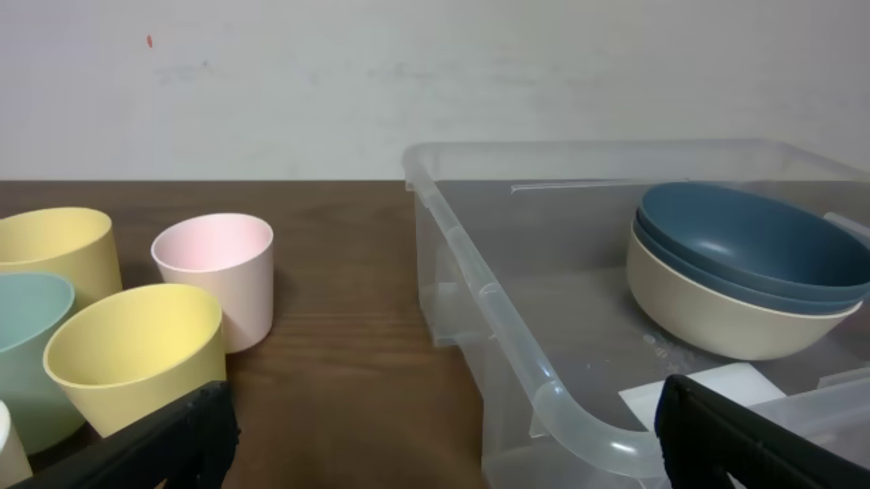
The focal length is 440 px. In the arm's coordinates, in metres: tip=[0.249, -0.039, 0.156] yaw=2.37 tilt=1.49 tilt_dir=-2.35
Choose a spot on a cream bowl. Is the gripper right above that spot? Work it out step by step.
Cream bowl: at (721, 311)
Spot straight below the gripper: below the picture
Gap right in the picture ≈ 0.211 m
Gap up in the picture ≈ 0.179 m
Picture right, in the arm's axes = (cos(yaw), sin(yaw)) = (cos(2.37), sin(2.37)) = (-0.717, 0.697)
Picture up, in the arm's axes = (-sin(yaw), cos(yaw)) = (-0.697, -0.717)
Move = gap right × picture right + gap up × picture up = 0.211 × (-0.717, 0.697) + 0.179 × (-0.697, -0.717) = (-0.276, 0.019) m
Target = tip + move = (0.249, -0.039) + (-0.276, 0.019) = (-0.027, -0.020) m
Length of the move = √((-0.276)² + 0.019²) = 0.277 m
Lined up (within 0.02 m)? 0.277 ≥ 0.02, so no
